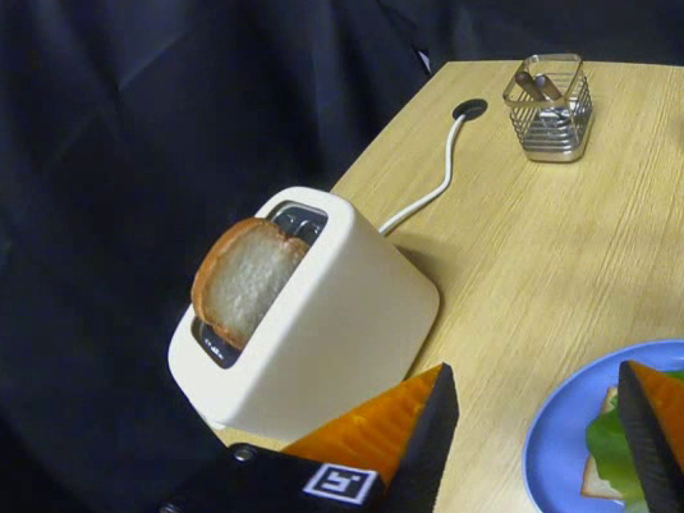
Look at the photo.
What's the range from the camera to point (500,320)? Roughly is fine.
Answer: 37 cm
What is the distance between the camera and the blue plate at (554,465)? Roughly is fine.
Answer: 25 cm
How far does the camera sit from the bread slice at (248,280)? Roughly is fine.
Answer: 29 cm
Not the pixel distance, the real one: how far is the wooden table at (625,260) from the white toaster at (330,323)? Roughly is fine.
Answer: 27 cm
